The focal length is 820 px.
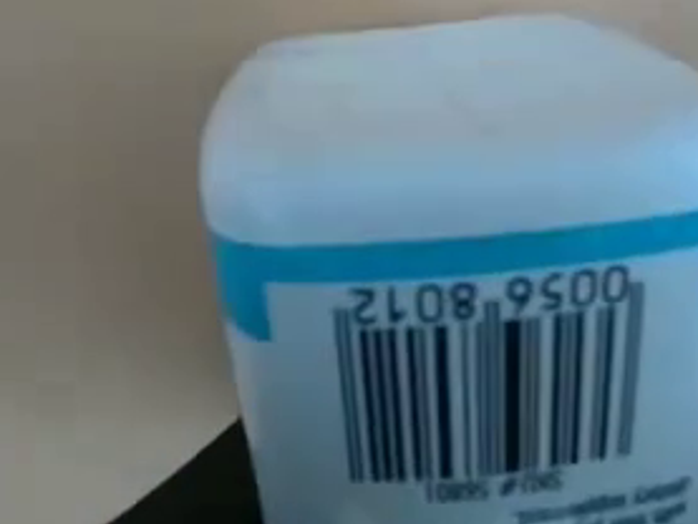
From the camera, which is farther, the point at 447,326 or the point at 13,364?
the point at 13,364

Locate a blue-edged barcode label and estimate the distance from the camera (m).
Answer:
(472,323), 0.057 m

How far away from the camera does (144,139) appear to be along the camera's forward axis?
0.096 m

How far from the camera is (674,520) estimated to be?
0.063 meters

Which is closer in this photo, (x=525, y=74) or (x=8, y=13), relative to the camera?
(x=525, y=74)

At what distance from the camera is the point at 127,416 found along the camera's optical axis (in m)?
0.110

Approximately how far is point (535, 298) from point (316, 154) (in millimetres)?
18

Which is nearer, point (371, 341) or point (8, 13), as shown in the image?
point (371, 341)

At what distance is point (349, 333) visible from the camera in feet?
0.188

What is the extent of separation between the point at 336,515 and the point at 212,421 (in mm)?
53

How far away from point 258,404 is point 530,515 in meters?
0.022

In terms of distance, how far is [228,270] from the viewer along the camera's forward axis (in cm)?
5.9

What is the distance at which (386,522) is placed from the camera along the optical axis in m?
0.062

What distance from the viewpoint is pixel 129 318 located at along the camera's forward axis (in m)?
0.105

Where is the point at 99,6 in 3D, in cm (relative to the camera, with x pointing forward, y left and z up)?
(9.0, 2.7, 2.8)

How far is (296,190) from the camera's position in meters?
0.055

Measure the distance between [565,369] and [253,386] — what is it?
23 mm

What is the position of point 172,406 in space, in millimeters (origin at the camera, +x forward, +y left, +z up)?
(110, 24, -20)
